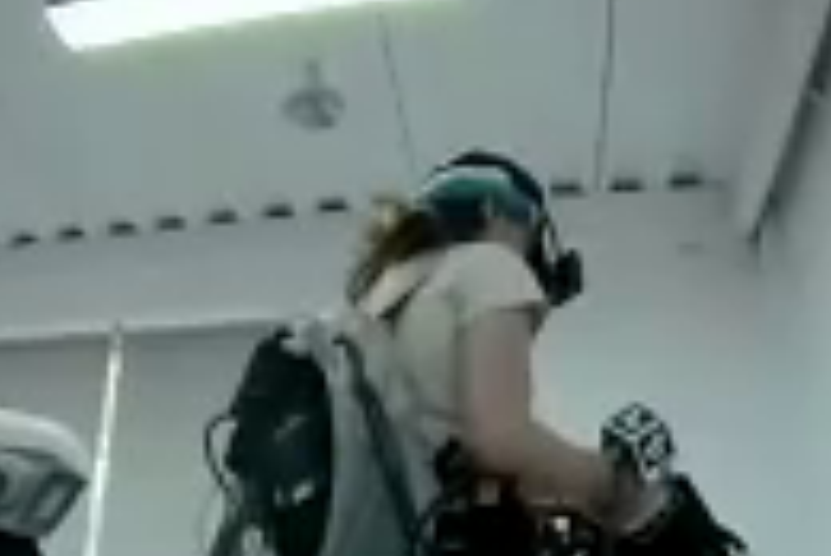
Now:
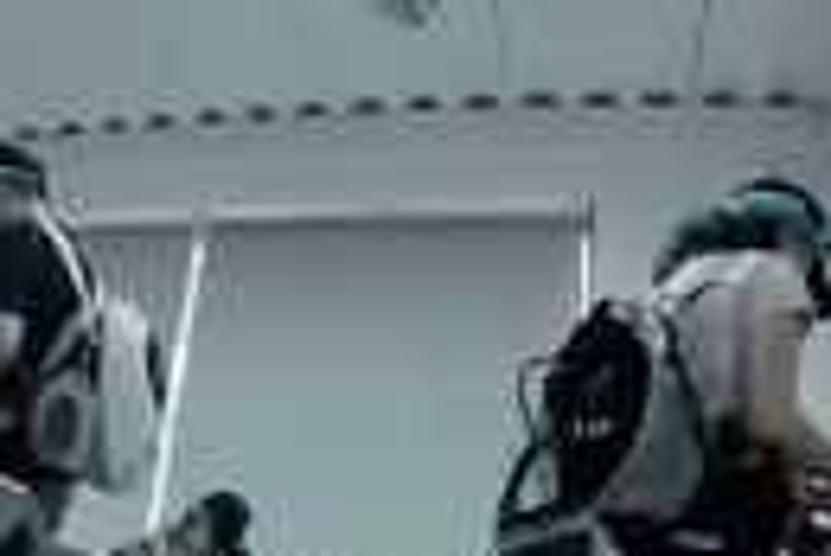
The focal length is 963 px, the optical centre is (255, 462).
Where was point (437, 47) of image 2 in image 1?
[343, 149]
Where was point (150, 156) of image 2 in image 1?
[61, 269]
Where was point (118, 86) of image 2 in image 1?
[25, 199]
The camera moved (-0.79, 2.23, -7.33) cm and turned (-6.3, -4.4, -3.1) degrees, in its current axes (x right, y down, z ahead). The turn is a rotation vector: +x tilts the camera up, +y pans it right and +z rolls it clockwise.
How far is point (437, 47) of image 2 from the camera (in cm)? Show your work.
Match in image 1: (343, 149)
Lens distortion: too large to triangulate
Depth ≈ 345.8 cm
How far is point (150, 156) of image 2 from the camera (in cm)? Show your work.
Match in image 1: (61, 269)
Lens distortion: too large to triangulate
Depth ≈ 432.0 cm
